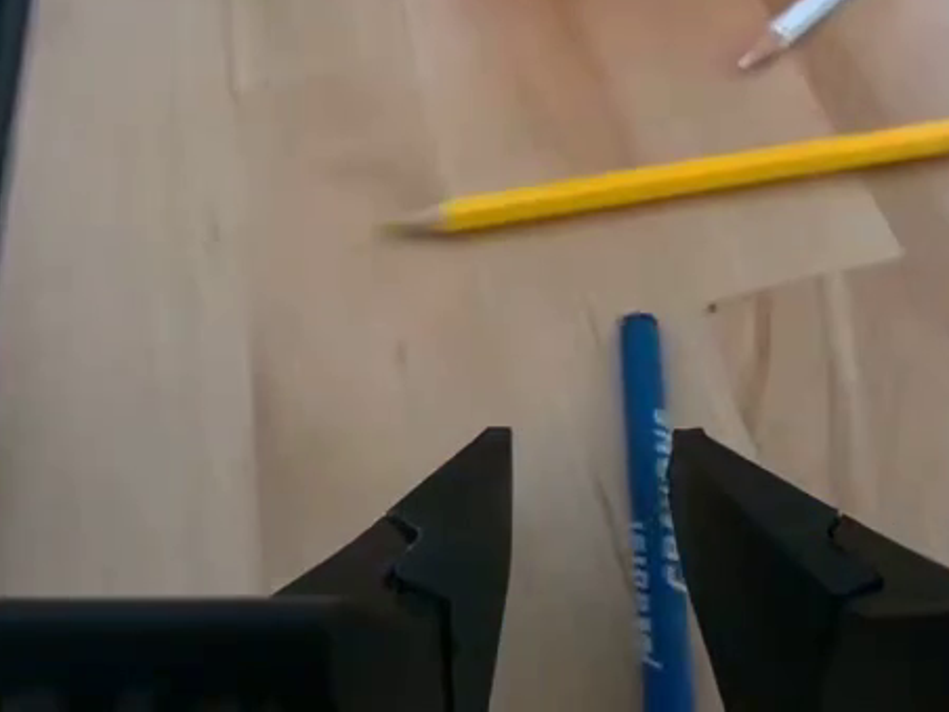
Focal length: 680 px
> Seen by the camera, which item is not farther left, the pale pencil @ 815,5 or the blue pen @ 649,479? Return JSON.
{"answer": "the pale pencil"}
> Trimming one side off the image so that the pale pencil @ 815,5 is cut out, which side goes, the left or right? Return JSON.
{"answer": "right"}
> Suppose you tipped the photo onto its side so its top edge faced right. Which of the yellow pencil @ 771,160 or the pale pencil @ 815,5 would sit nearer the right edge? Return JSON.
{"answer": "the pale pencil"}
